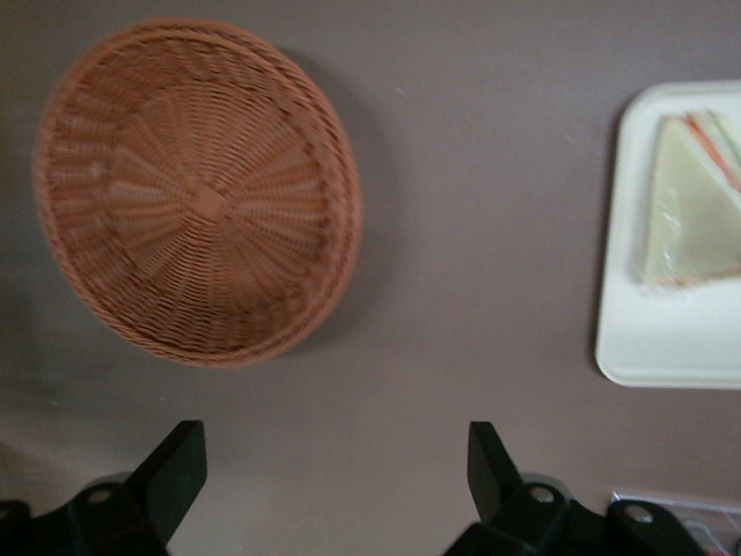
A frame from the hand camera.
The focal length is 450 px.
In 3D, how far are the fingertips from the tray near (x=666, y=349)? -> 390 mm
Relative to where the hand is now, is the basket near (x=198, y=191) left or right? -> left
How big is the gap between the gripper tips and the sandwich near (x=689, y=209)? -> 383 mm
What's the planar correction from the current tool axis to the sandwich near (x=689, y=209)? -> right 288 mm, up 79 mm
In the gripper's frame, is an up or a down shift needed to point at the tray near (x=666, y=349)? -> down
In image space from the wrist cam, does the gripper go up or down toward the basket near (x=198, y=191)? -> up
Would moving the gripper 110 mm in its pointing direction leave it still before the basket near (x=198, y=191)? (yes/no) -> yes
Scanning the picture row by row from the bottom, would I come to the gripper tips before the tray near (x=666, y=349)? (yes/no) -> yes
